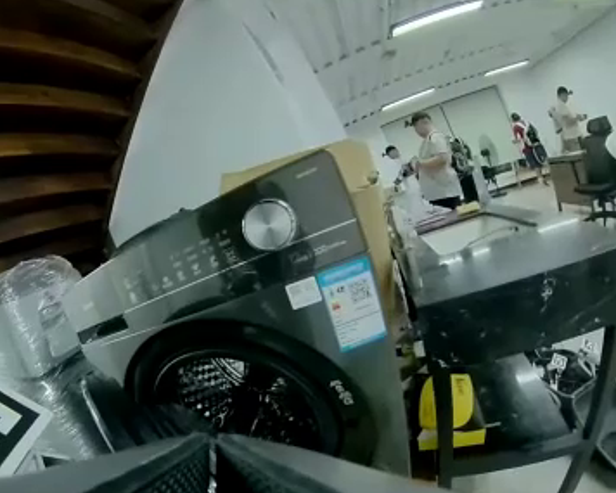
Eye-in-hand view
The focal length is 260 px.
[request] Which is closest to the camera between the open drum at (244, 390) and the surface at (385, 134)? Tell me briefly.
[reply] The open drum at (244, 390), by the look of it.
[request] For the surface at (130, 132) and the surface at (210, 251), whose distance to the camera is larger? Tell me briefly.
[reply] The surface at (130, 132), it's more distant.
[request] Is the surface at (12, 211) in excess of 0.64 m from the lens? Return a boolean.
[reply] True
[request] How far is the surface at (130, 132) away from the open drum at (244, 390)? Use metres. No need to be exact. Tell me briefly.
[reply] Roughly 1.82 m.
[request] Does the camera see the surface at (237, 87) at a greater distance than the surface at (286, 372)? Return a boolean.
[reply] True
